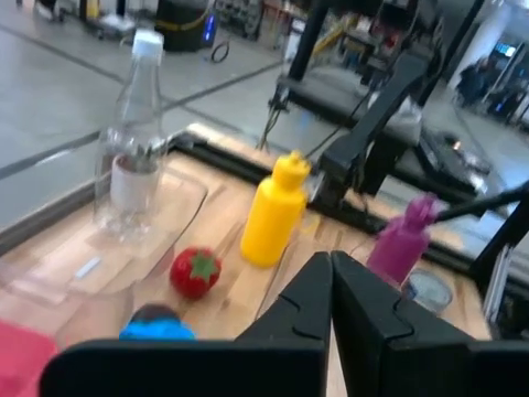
[request] For alignment with the red strawberry at column 196, row 269, what lateral step should the arm take in m? Use signs: + is right.
[reply] -0.14
[request] How far above or below the gripper's pointing line is the red strawberry at column 196, row 269 in the wrist camera image in m? Count up as positive.
[reply] -0.19
[request] What planar nudge makes the fingers point straight at the cap at column 147, row 49 in m? Positive means right and up.
[reply] [-0.18, 0.08]
[request] What distance along the pointing axis separates the jaws from the red strawberry at column 196, row 269 in m?
[reply] 0.31
[request] What is the remaining forward travel for the fingers to reach the cap at column 147, row 49 in m?
[reply] 0.33
